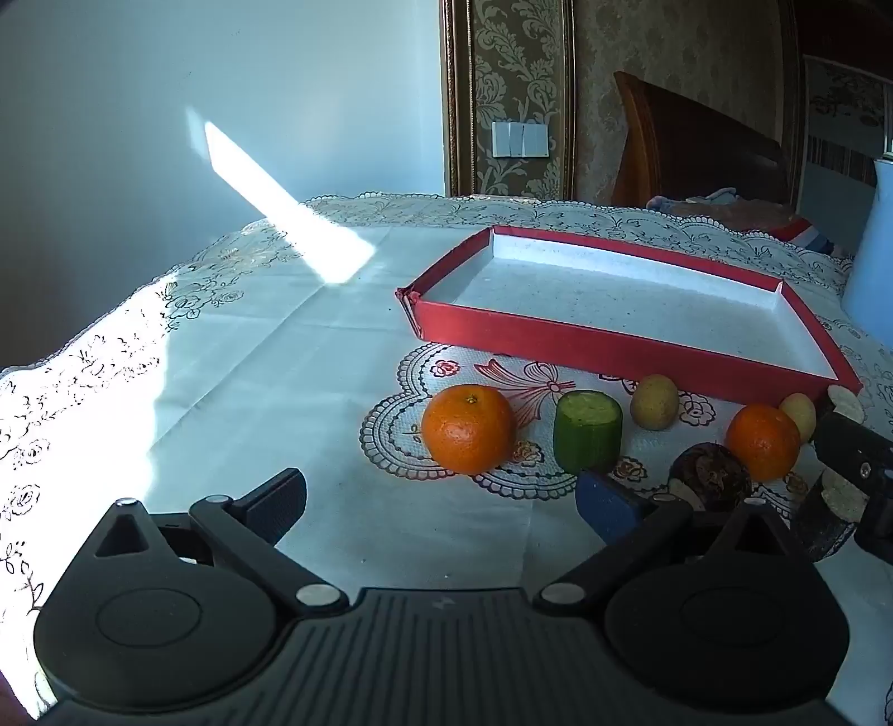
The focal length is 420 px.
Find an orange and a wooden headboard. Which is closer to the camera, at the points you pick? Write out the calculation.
Orange: at (466, 422), depth: about 17.3 cm
Wooden headboard: at (683, 149), depth: about 111.9 cm
Compare the depths: 17.3 < 111.9
Answer: orange
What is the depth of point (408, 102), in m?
0.771
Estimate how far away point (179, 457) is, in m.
0.190
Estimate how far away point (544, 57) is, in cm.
80.8
